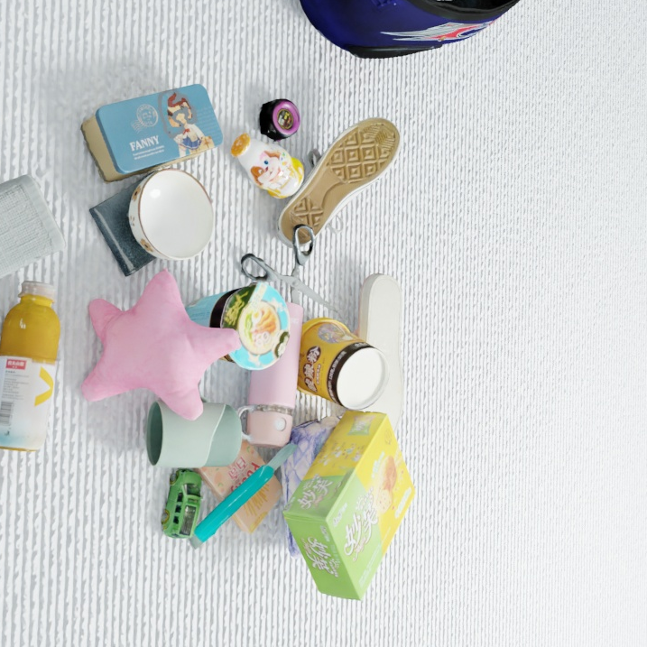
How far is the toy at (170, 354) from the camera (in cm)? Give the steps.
Edges: (101, 344), (240, 344)
Real span parallel to the image plane ≈ 16.8 cm
Apparent span = 240 - 101 = 139 px
Focal length ≈ 830 px
Distance = focal length × real span / apparent span = 830 × 16.8 / 139 = 100.3 cm
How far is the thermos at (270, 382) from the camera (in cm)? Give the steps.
Edges: (287, 303), (270, 448)
Real span parallel to the image plane ≈ 20.2 cm
Apparent span = √((287 - 270)² + (448 - 303)²) = 146 px
Distance = focal length × real span / apparent span = 830 × 20.2 / 146 = 114.8 cm
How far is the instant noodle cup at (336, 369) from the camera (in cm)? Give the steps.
Edges: (341, 322), (341, 406)
Real span parallel to the image plane ≈ 12.0 cm
Apparent span = 406 - 322 = 84 px
Distance = focal length × real span / apparent span = 830 × 12.0 / 84 = 118.6 cm
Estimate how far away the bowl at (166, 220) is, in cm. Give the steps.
Edges: (172, 168), (172, 260)
Real span parallel to the image plane ≈ 11.5 cm
Apparent span = 260 - 168 = 92 px
Distance = focal length × real span / apparent span = 830 × 11.5 / 92 = 103.8 cm
